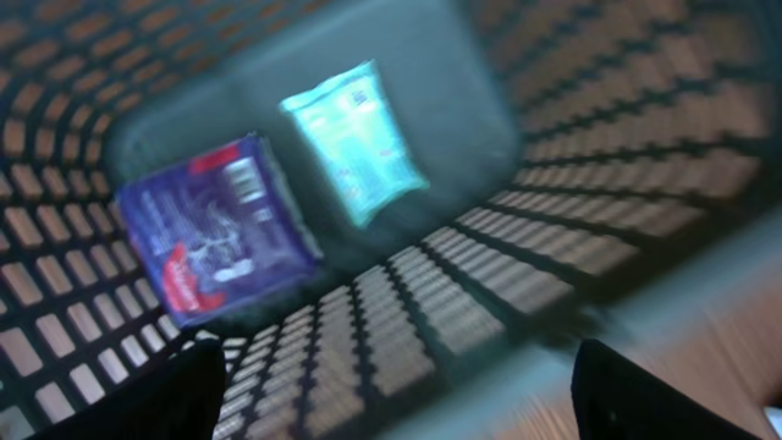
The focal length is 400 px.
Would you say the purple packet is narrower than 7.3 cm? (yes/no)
no
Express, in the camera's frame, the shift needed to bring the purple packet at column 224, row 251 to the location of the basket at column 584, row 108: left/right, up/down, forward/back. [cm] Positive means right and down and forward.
(+27.2, -10.6, -2.1)
